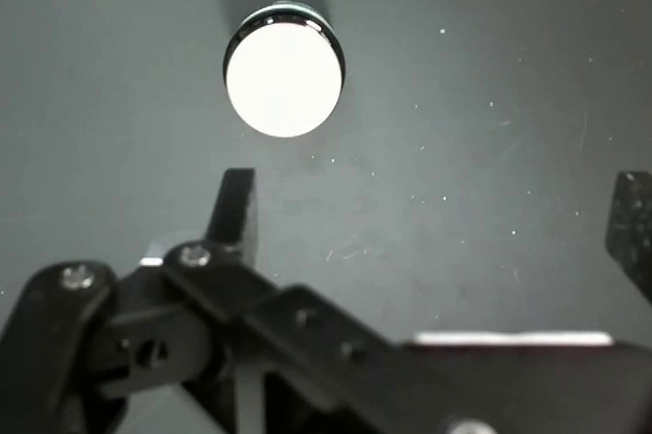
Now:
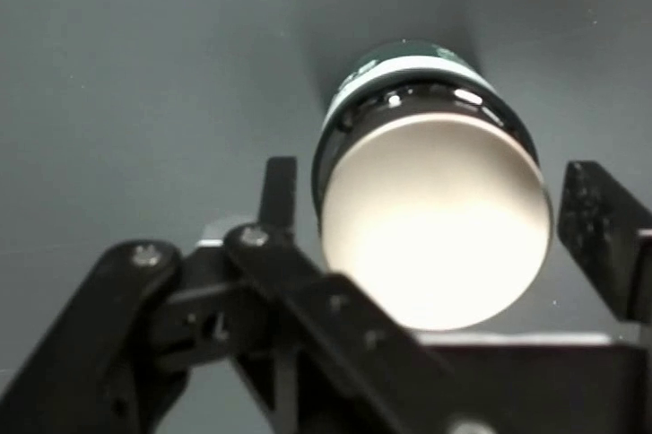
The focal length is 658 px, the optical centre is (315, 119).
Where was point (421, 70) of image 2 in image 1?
[290, 9]
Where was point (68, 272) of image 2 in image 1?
[50, 148]
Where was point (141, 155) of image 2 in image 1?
[108, 67]
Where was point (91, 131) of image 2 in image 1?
[74, 49]
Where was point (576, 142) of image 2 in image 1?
[388, 70]
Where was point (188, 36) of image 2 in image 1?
out of view
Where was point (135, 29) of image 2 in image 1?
out of view
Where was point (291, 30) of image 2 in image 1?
out of view
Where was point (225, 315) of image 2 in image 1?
on the gripper
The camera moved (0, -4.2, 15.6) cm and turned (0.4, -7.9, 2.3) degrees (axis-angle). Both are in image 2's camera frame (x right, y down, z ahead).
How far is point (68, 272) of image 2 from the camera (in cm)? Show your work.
In image 1: (50, 148)
Lens distortion: small
Without the rotation = (50, 148) rotated by (-0.4, 7.9, -2.3) degrees = (152, 160)
Disparity in y = 160 − 272 = -112 px
Pixels from centre = 160 − 119 = 41 px
Depth = (focal length × move down − pixels from centre × move ahead) ÷ disparity = (658 × (-4.2) − 41 × 15.6) ÷ (-112) = (-2763.6 − 639.6) ÷ (-112) = -3403.2 ÷ (-112) = 30.4 cm
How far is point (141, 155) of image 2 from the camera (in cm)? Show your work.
In image 1: (108, 67)
Lens distortion: small
Without the rotation = (108, 67) rotated by (-0.4, 7.9, -2.3) degrees = (202, 80)
Disparity in y = 80 − 155 = -75 px
Pixels from centre = 80 − 119 = -39 px
Depth = (focal length × move down − pixels from centre × move ahead) ÷ disparity = (658 × (-4.2) − (-39) × 15.6) ÷ (-75) = (-2763.6 − (-608.4)) ÷ (-75) = -2155.2 ÷ (-75) = 28.7 cm
